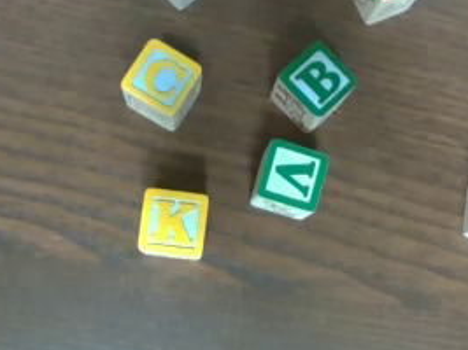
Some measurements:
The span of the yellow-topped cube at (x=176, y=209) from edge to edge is 3.0 cm.
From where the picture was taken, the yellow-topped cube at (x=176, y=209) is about 26.8 cm away.
